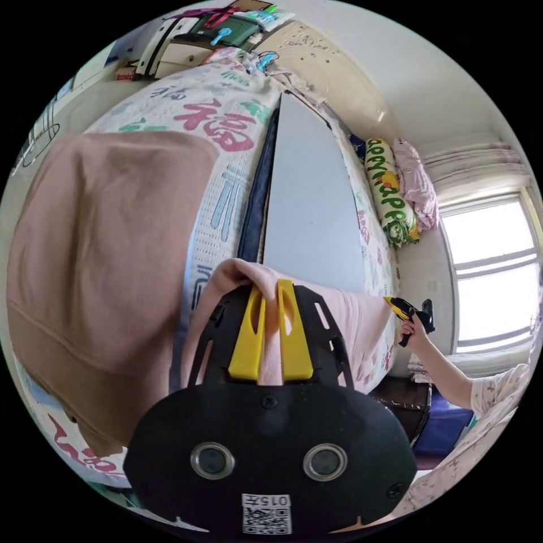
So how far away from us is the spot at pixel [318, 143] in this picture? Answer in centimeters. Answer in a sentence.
The distance between the lens and the spot at pixel [318, 143] is 48.0 cm.
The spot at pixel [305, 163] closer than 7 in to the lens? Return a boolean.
False
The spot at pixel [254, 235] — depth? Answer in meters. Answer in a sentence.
From the viewpoint of this photo, the spot at pixel [254, 235] is 0.242 m away.
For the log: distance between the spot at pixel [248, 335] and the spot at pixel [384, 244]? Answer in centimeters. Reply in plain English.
Straight-line distance, the spot at pixel [248, 335] to the spot at pixel [384, 244]: 115.2 cm.
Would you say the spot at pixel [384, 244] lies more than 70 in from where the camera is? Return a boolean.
False
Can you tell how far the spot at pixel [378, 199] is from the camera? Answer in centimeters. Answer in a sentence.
The range from the camera to the spot at pixel [378, 199] is 89.2 cm.
